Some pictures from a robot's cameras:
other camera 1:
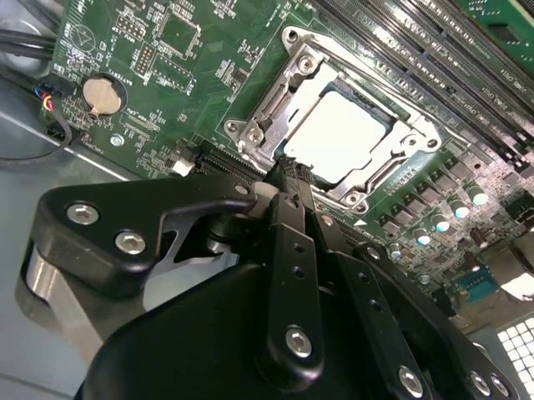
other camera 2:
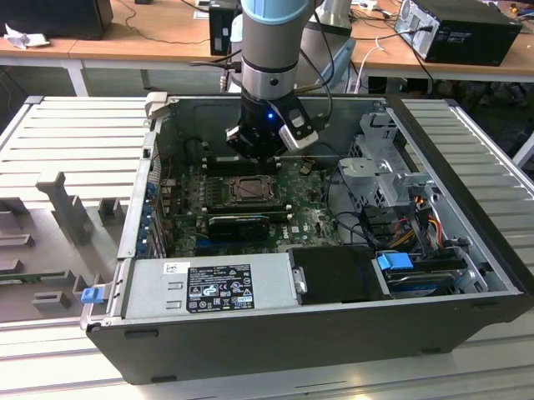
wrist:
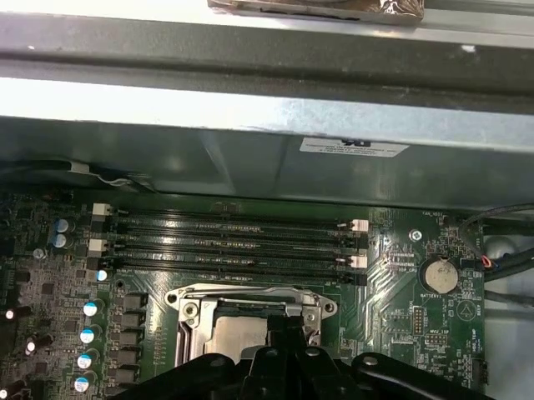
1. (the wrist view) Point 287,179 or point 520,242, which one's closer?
Point 287,179
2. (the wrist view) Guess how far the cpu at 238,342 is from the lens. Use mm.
About 187 mm
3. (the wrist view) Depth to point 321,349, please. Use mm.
About 116 mm
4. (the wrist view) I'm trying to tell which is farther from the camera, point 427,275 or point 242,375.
Point 427,275
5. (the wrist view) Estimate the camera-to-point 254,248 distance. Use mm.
About 200 mm
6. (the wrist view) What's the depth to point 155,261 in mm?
About 198 mm
